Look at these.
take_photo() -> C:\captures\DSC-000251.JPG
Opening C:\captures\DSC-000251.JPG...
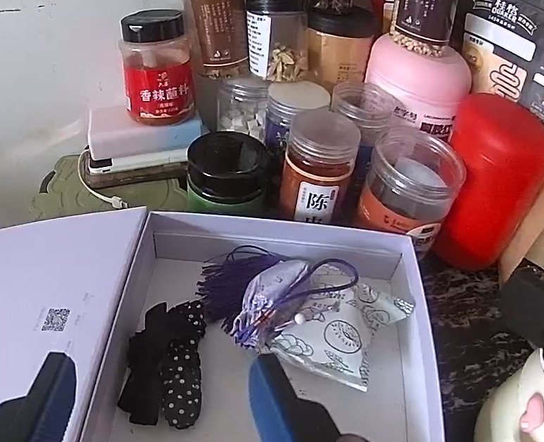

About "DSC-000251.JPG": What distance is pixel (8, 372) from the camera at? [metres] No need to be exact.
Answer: 0.24 meters
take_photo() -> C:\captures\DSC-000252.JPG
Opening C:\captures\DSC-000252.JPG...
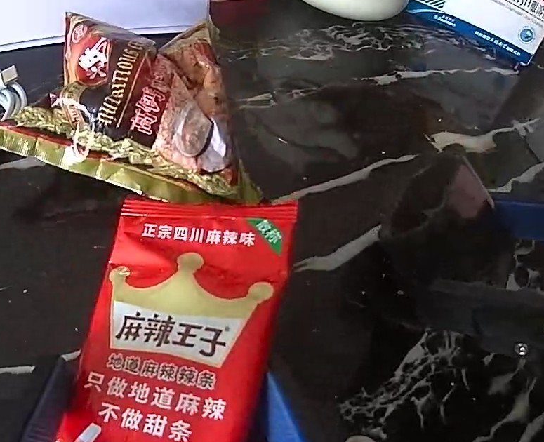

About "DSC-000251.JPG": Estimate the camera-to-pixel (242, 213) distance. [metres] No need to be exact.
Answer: 0.38 meters
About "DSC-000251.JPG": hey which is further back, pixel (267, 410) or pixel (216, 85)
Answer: Pixel (216, 85)
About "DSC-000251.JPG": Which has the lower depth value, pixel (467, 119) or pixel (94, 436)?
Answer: Pixel (94, 436)
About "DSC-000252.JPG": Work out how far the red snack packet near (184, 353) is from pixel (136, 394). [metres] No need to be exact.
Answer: 0.02 meters
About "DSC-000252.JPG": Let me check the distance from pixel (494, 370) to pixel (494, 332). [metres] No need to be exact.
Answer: 0.05 meters
